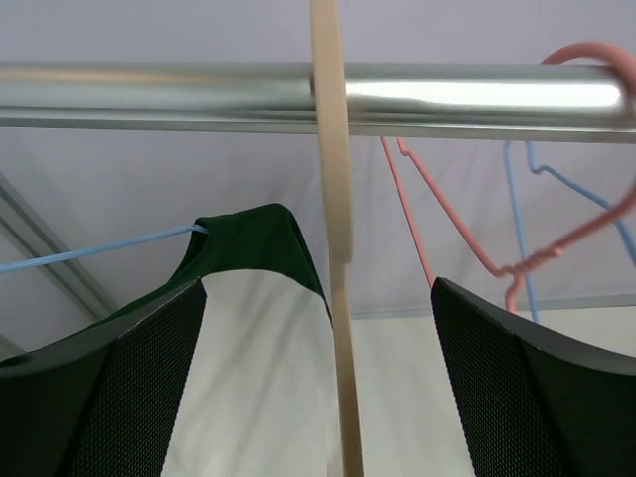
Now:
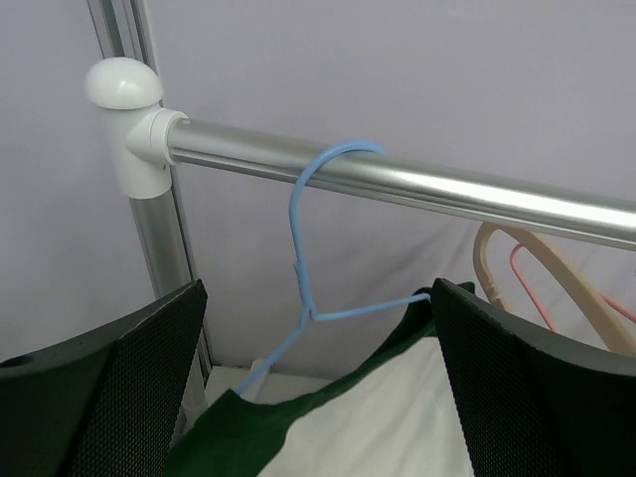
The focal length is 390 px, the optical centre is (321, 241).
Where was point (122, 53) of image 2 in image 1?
out of view
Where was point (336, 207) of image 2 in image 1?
[155, 147]
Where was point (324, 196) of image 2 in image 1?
[136, 137]
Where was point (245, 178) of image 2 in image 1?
[45, 132]
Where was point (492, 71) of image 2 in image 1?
out of view
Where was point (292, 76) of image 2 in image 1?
out of view
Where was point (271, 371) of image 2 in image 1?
hidden
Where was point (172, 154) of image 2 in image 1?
out of view
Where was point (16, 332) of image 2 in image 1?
out of view
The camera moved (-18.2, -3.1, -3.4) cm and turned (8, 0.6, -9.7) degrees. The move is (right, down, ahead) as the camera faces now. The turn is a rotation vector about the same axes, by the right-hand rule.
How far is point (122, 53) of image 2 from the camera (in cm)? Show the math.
Match in image 1: out of view, so can't triangulate
Estimated depth: about 33.7 cm
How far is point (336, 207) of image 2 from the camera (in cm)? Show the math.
Match in image 1: (155, 147)
Lens distortion: small
Without the rotation = (155, 147) rotated by (-8, -0.6, 9.7) degrees = (168, 177)
Shift in x = 168 - 336 = -168 px
Pixels from centre = 168 - 321 = -153 px
Depth = (focal length * move right - pixels from centre * move ahead) / shift = (390 * (-18.2) - (-153) * (-3.4)) / (-168) = (-7098 - 520.2) / (-168) = -7618.2 / (-168) = 45.3 cm
